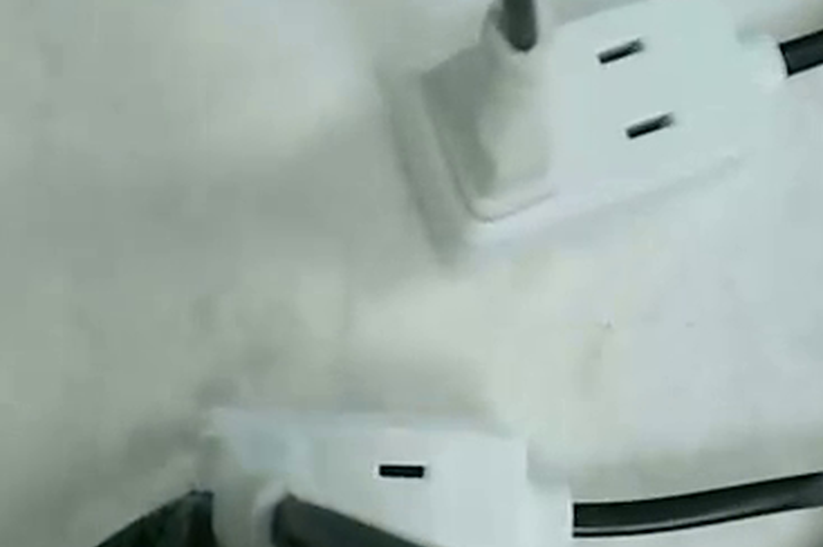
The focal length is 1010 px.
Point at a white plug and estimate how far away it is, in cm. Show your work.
Position in the image: (644, 97)
Edges: (409, 164), (761, 36)
Size in pixels = sqrt((761 - 409)^2 + (164 - 36)^2) = 375 px
Real size: about 5.9 cm
Depth = focal length * real size / size in pixels = 1010 * 5.9 / 375 = 15.9 cm
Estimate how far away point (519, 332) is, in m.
0.164
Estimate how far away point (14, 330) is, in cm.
16.8
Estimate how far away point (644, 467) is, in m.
0.161
